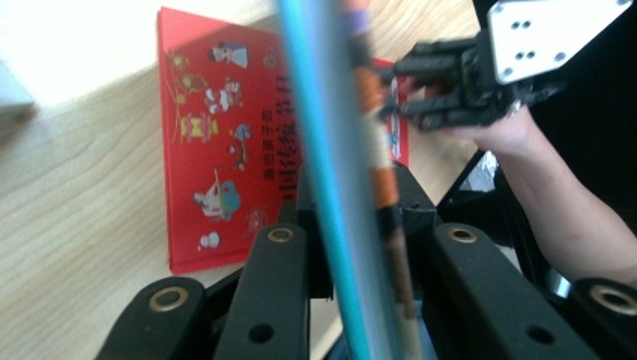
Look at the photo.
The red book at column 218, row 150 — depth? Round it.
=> 23 cm
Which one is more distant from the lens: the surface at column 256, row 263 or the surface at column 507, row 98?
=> The surface at column 507, row 98
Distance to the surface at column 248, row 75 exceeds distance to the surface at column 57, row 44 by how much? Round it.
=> 6 cm
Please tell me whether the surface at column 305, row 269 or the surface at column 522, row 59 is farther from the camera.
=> The surface at column 522, row 59
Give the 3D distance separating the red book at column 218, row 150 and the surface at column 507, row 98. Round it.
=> 22 cm
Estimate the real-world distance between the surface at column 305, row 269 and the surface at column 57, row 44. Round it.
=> 21 cm
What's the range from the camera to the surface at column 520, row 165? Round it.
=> 33 cm
